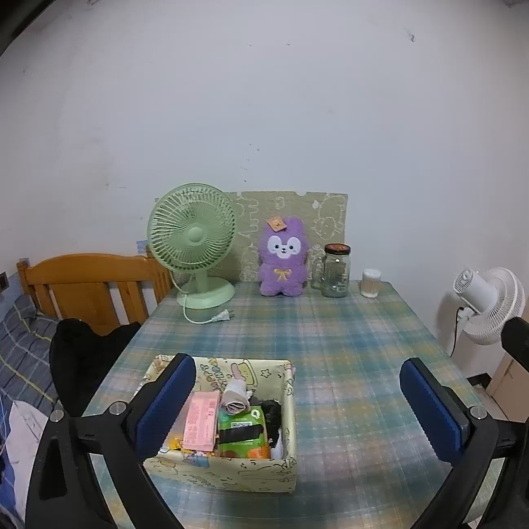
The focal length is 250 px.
If you ran a tape measure from the lens to each object, which of the green desk fan near (194,244) or the pink packet near (202,421) would give the larger reading?
Answer: the green desk fan
If the image centre were the origin and the x-axis pointed left, would the wooden headboard near (86,285)'s x value be negative or positive?
Answer: positive
If a visual-servo error is the purple plush rabbit near (282,261)'s pixel position minus the green desk fan near (194,244)'s, does the x part of that error point right or left?
Answer: right
